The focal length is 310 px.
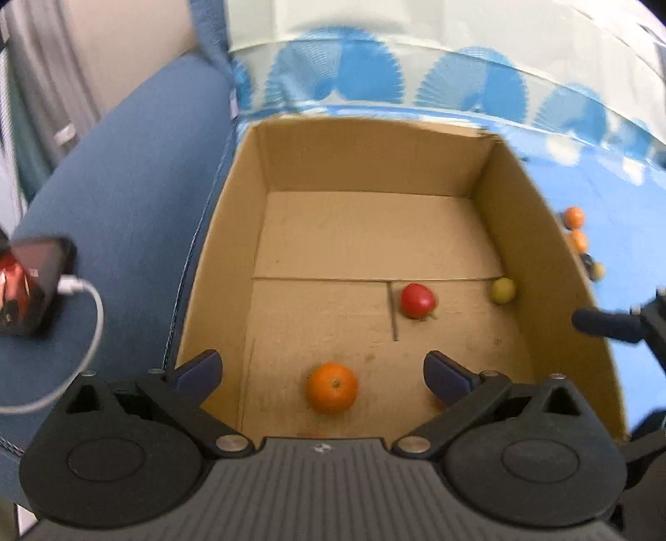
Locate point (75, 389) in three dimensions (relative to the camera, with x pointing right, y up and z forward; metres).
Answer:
(-0.079, -0.035, 0.069)

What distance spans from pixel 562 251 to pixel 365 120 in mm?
230

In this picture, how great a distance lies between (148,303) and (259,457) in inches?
8.32

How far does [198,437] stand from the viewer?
61mm

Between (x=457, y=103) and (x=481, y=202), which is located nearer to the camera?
(x=481, y=202)

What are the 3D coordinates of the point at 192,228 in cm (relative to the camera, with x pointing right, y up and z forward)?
(-14.5, 5.4, 31.5)

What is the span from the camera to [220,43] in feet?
1.377

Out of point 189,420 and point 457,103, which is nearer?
point 189,420

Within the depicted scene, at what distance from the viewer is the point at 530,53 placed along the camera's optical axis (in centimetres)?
40.7

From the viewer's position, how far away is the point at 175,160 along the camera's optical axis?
28.8cm

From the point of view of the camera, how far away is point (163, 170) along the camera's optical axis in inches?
10.59

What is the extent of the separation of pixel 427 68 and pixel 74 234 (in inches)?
23.72

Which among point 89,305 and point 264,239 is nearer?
point 89,305

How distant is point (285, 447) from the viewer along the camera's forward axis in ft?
0.190

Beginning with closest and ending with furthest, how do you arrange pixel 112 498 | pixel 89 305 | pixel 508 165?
1. pixel 112 498
2. pixel 89 305
3. pixel 508 165

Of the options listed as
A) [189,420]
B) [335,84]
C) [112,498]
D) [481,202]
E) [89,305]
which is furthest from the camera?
[335,84]

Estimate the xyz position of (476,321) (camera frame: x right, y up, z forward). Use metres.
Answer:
(0.146, -0.042, 0.270)

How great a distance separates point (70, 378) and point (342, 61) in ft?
1.921

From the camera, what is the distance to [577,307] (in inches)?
7.12

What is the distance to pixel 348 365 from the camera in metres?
0.252

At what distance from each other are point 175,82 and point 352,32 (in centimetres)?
31.4

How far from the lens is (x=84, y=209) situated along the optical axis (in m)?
0.198

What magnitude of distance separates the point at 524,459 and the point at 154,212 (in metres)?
0.295
